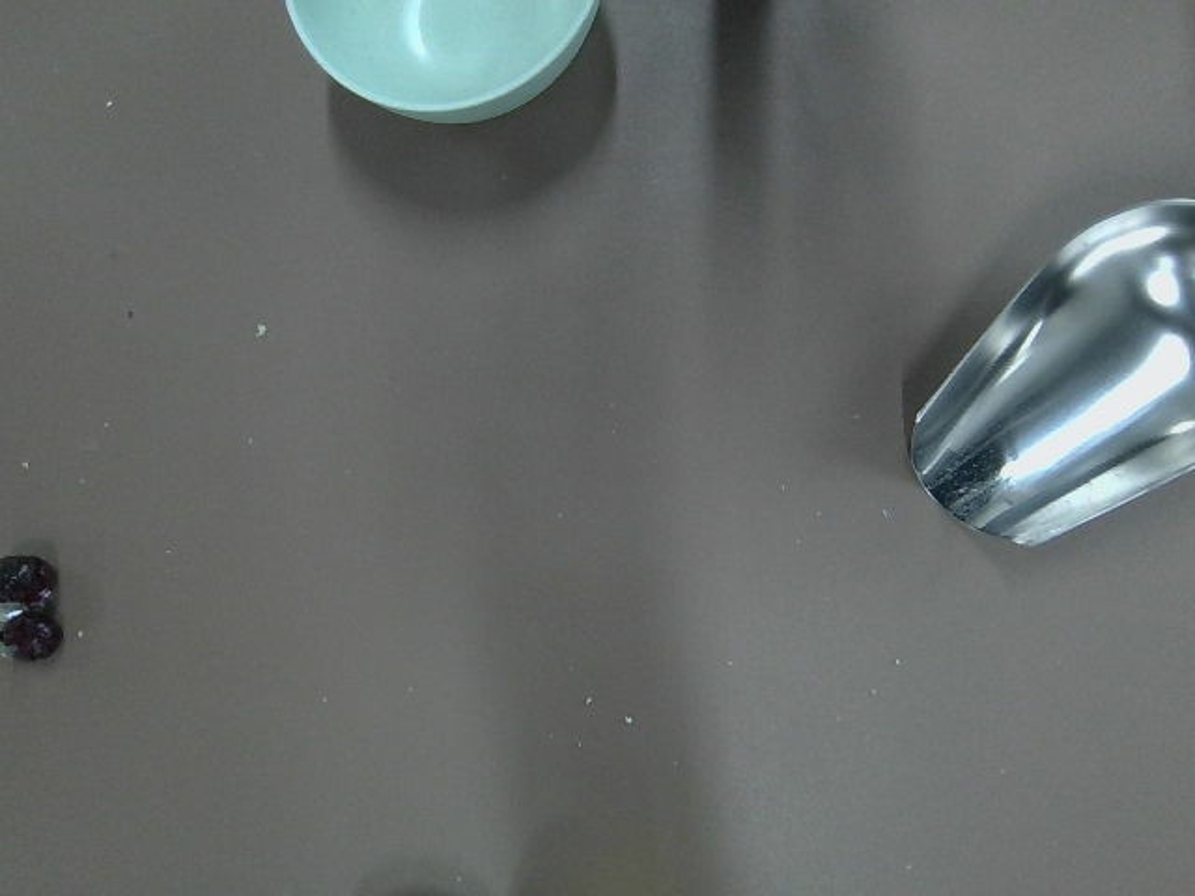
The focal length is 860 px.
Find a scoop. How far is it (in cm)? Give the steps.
Pixel: (1065, 415)
Edge pixels: (1053, 258), (1053, 536)
Size in the image = 536 − 258 = 278 px
Physical size ≈ 10.8 cm
Distance from the camera = focal length × physical size / size in the image = 860 × 10.8 / 278 = 33.4 cm
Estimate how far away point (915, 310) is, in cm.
36.6
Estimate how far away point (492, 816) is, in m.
0.387
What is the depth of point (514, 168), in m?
0.391
